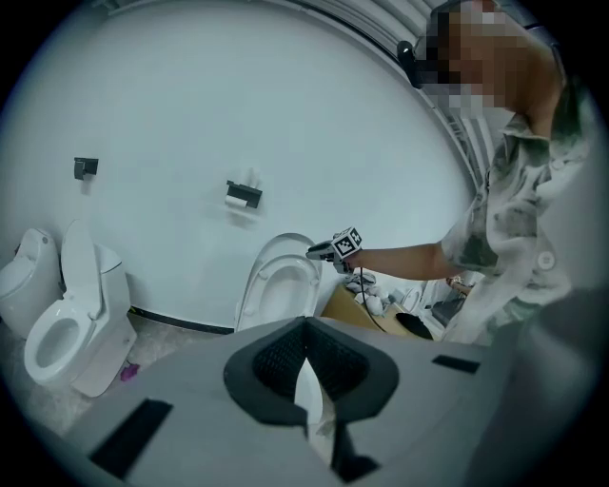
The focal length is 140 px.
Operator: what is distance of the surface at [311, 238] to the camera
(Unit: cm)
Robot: 93.7 cm.
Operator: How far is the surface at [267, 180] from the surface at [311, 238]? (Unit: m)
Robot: 0.447 m.
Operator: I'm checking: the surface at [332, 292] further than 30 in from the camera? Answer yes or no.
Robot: Yes.
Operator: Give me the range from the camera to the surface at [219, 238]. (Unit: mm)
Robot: 752 mm.
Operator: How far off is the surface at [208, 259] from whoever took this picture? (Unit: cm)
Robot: 76.9 cm.
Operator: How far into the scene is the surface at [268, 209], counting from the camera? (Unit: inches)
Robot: 31.1 in.
